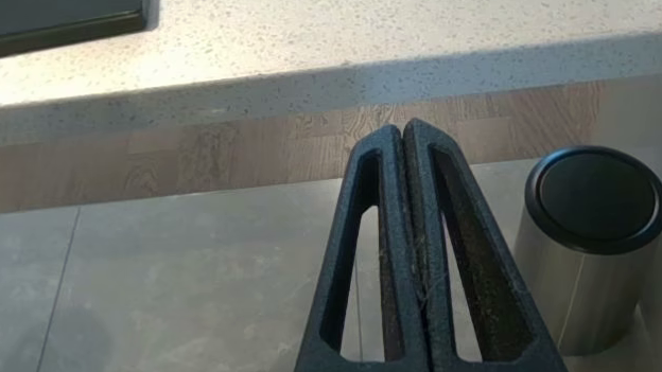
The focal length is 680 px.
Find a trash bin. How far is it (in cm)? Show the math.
Location: (593, 219)
Opposite edges: (518, 228), (645, 271)
Apparent size = √((645 − 518)² + (271 − 228)²) = 134 px
Real size ≈ 18.3 cm
Depth = focal length × real size ÷ apparent size = 680 × 18.3 ÷ 134 = 92.9 cm
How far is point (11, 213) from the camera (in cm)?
141.6
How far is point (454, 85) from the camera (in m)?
0.437
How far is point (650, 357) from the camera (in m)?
1.095
